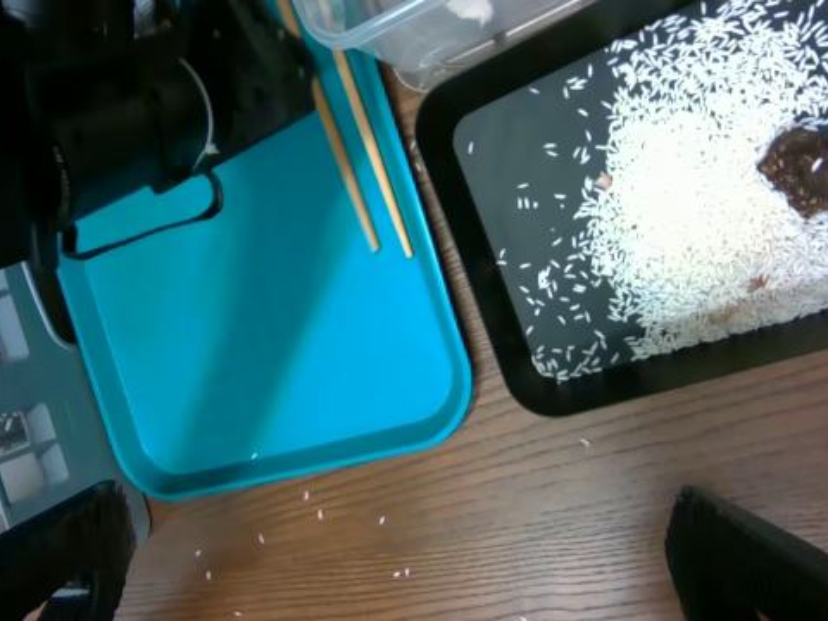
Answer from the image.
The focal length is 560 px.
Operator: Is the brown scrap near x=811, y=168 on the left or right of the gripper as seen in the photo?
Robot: right
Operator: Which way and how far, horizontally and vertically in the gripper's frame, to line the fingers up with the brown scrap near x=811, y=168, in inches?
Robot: right 7.4 in; up 0.9 in
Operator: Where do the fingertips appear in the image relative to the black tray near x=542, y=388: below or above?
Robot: below
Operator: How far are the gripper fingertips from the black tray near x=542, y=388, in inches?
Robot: 9.7 in
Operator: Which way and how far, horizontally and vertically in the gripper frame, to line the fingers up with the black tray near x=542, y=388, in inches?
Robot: right 3.3 in; down 4.2 in
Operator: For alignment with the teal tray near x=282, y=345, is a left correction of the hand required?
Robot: yes
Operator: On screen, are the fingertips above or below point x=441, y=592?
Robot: above
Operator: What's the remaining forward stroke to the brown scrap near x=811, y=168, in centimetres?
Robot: 18.8 cm
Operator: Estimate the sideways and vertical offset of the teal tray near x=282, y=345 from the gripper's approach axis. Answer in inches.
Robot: left 3.2 in; down 4.5 in
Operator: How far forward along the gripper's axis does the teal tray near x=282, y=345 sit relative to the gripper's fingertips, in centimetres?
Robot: 27.4 cm
